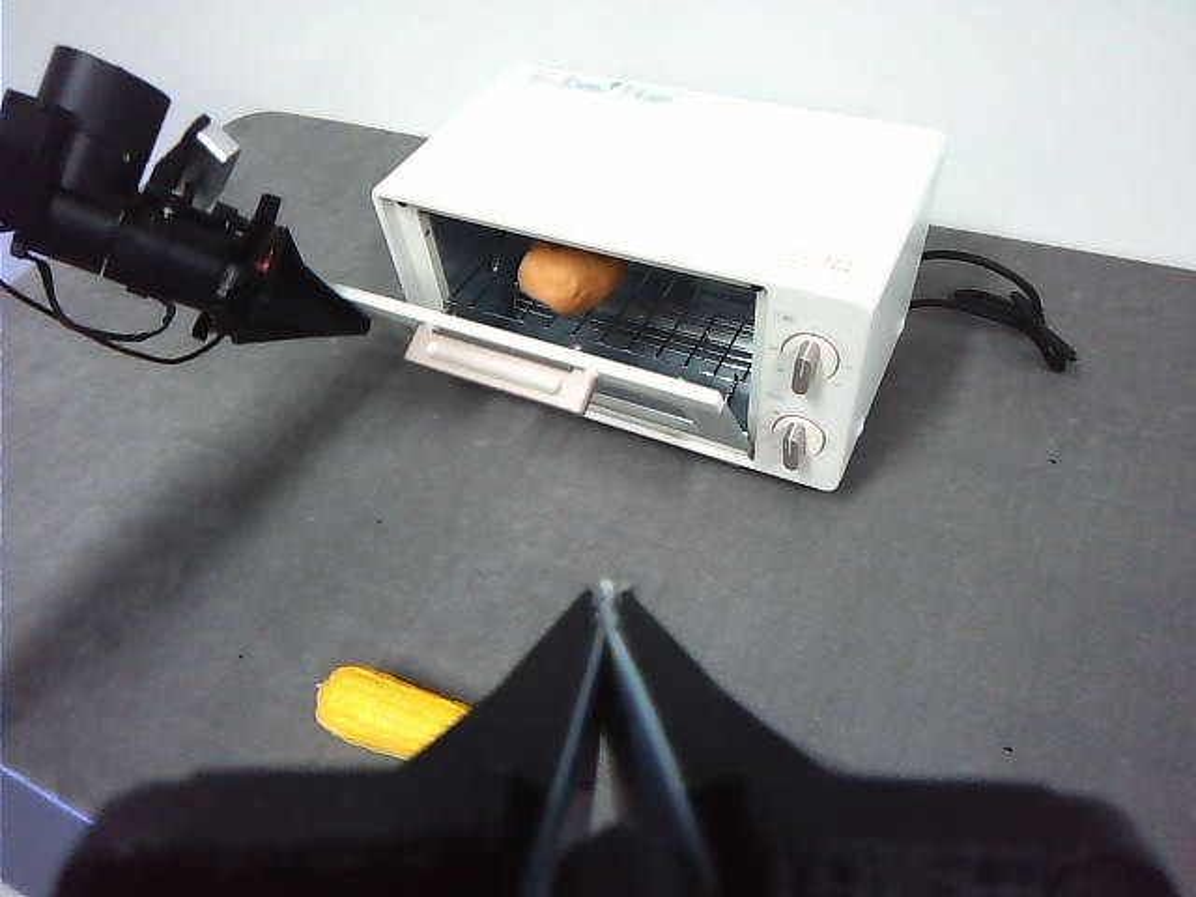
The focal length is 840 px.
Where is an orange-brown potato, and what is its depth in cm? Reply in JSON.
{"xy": [567, 279], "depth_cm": 58.4}
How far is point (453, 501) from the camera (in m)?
0.670
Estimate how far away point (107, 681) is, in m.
0.583
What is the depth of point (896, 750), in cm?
52.1
